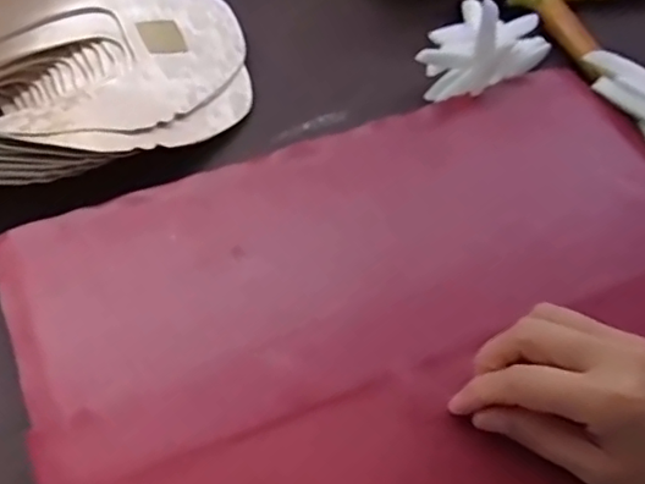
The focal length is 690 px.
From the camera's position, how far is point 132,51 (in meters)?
0.479

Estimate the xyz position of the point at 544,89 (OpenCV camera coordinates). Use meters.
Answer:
(0.154, -0.107, 0.519)

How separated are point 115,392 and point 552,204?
30.0 cm

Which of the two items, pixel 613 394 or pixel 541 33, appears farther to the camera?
pixel 541 33

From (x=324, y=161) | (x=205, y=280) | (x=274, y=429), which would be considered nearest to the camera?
(x=274, y=429)

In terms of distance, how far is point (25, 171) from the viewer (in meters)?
0.408

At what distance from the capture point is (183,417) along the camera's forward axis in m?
0.349

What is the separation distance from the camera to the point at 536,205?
0.472 meters

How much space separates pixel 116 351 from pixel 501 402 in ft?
0.648

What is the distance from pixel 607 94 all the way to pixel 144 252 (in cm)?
33.6

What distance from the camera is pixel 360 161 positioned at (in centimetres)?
46.7

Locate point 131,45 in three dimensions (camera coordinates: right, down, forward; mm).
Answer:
(-135, -138, 482)

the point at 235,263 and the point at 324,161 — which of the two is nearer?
the point at 235,263

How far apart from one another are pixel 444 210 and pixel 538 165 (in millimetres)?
71

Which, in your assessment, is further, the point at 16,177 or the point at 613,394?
the point at 16,177

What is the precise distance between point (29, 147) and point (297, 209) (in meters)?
0.168

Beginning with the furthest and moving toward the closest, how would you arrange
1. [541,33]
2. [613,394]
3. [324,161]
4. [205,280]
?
[541,33] → [324,161] → [205,280] → [613,394]

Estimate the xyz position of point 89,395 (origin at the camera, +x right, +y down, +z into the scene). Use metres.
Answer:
(-0.121, 0.080, 0.347)

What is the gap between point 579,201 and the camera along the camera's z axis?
46.7 cm

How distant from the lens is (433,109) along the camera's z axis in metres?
0.486

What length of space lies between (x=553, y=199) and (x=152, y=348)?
0.275m

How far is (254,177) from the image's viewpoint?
44.5 centimetres

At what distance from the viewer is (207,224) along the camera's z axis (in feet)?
1.383
